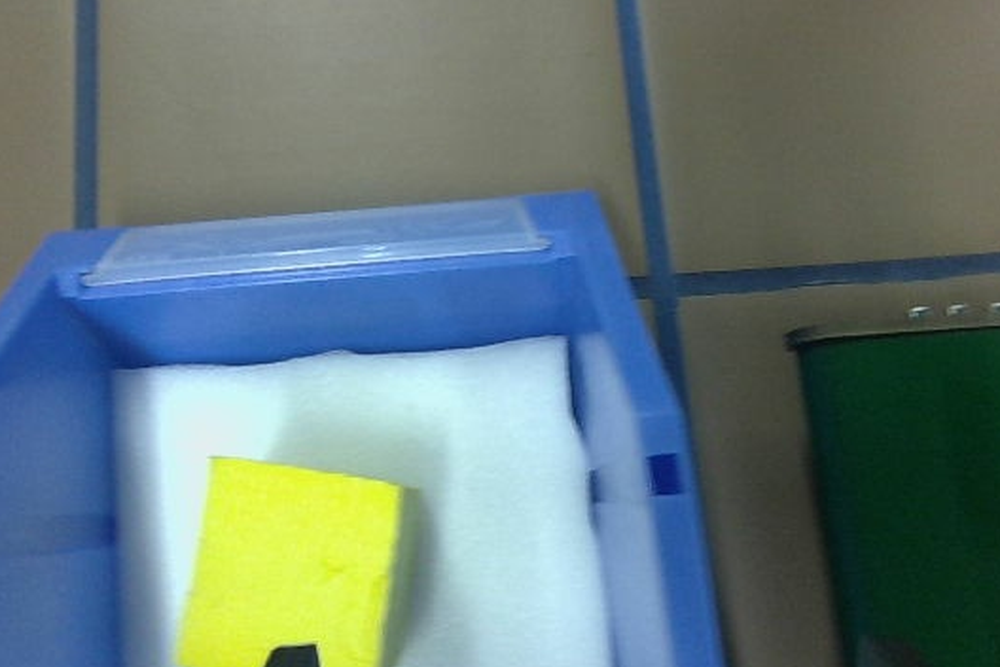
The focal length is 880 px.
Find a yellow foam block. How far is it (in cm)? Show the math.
Position in the image: (302, 546)
Opposite edges: (197, 558), (391, 593)
Span in the image = √((391 - 197)² + (593 - 558)²) = 197 px
Real span ≈ 5.8 cm
Distance from the camera = focal length · real span / span in the image = 880 · 5.8 / 197 = 25.9 cm
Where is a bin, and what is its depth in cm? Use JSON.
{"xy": [10, 537], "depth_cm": 25.4}
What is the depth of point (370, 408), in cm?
32.5
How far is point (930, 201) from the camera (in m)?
0.373
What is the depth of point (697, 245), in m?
0.369
